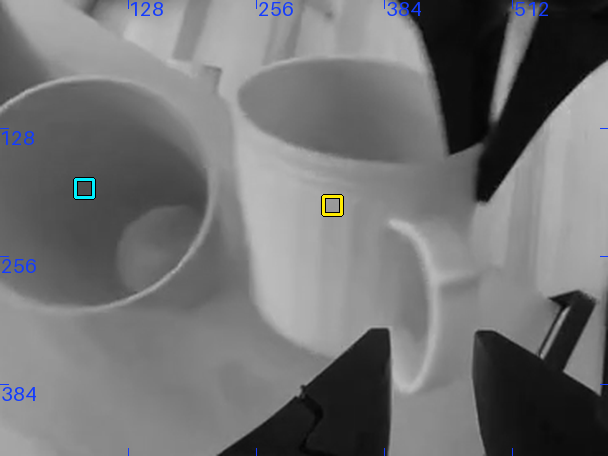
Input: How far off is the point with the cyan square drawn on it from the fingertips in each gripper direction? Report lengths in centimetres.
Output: 13.4 centimeters left, then 0.9 centimeters up, then 11.7 centimeters forward.
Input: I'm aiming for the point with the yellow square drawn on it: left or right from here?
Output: Left.
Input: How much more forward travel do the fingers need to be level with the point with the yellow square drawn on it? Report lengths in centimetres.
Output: Approximately 5.0 centimeters.
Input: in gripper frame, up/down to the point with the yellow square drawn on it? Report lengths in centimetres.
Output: 1.9 centimeters up.
